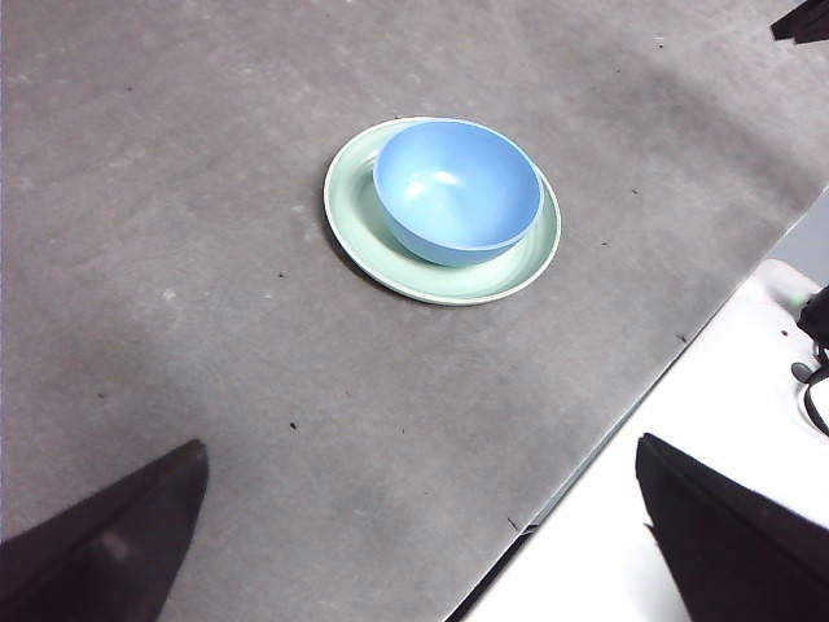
Need to know: does aligning with the plate at pixel column 518, row 272 require a leftward move of the jaws?
No.

Need to know: does aligning with the empty bowl at pixel column 456, row 191 require a leftward move of the jaws?
No.

How much more forward travel do the fingers need to be level with the empty bowl at pixel column 456, row 191 in mm? A rough figure will do. Digits only.
415

if the hand moves 210 mm straight ahead, does it still fall short of the plate at pixel column 518, row 272
Yes.

